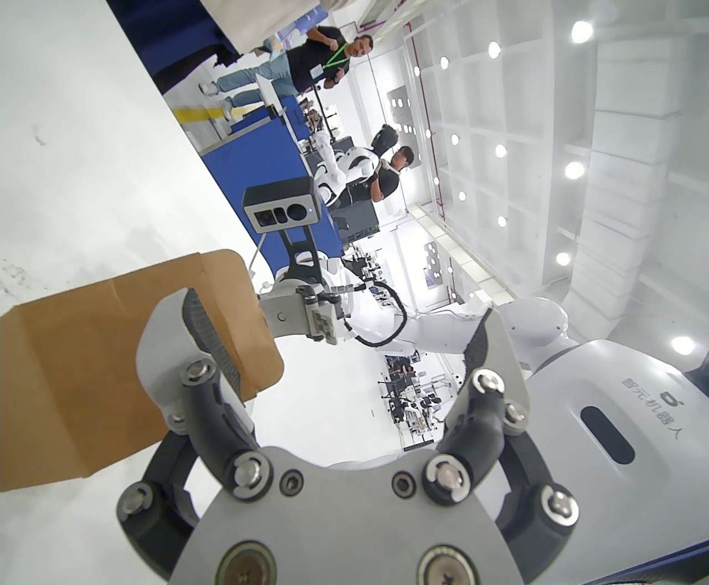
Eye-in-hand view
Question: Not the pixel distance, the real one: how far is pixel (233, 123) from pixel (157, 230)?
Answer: About 322.3 centimetres apart.

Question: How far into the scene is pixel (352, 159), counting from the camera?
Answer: Close to 222.4 centimetres.

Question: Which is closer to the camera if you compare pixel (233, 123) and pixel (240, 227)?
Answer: It's pixel (240, 227).

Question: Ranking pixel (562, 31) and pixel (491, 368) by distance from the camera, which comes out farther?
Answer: The farther one is pixel (562, 31).

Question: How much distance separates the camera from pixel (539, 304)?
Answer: Somewhere near 48.7 centimetres.

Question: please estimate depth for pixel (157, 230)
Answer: It's about 31.6 centimetres away.

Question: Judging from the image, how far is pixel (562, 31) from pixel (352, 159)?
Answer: About 304.4 centimetres, straight-line.

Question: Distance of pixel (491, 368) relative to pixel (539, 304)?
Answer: 50.6 centimetres or so.

